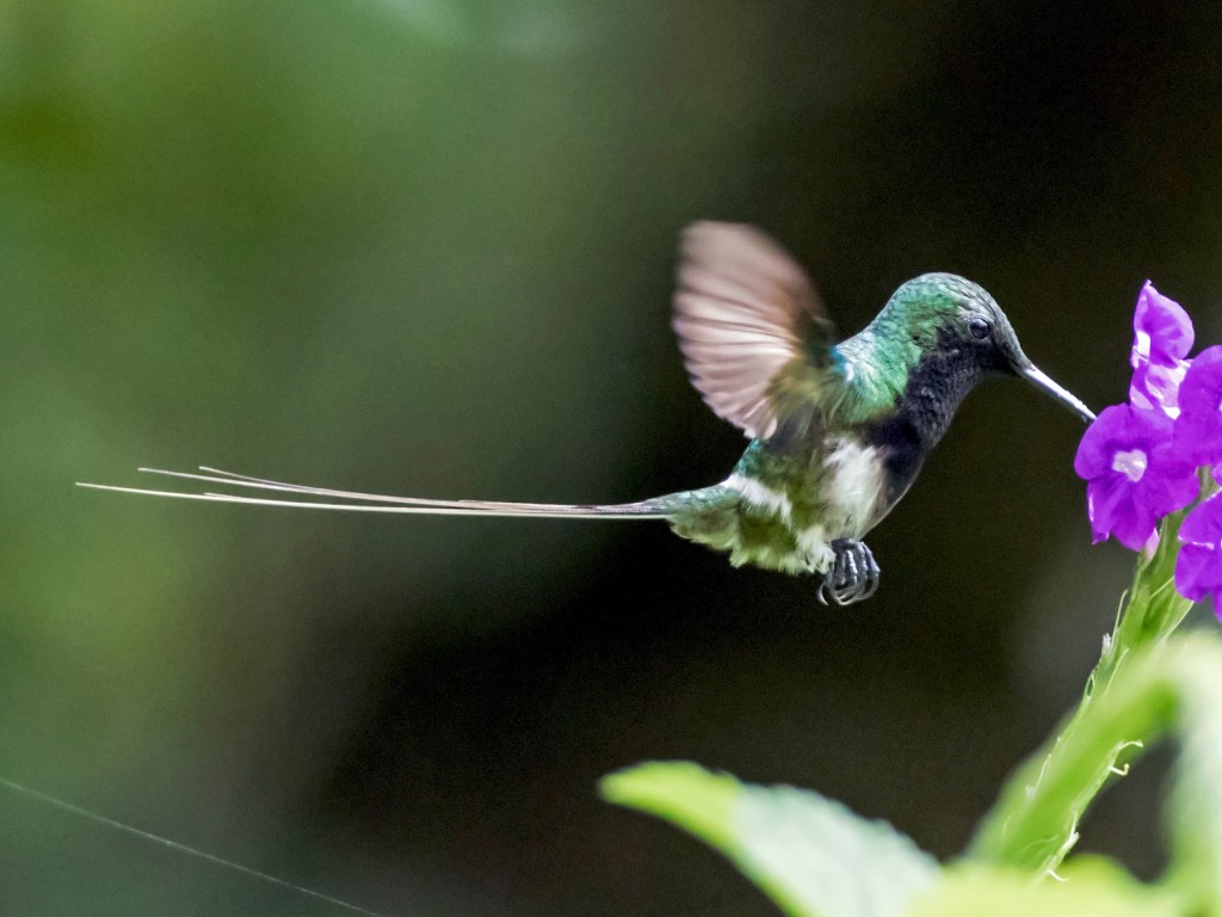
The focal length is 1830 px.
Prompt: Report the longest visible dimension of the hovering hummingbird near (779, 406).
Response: 110 mm

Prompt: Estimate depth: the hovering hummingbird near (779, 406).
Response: 214 mm

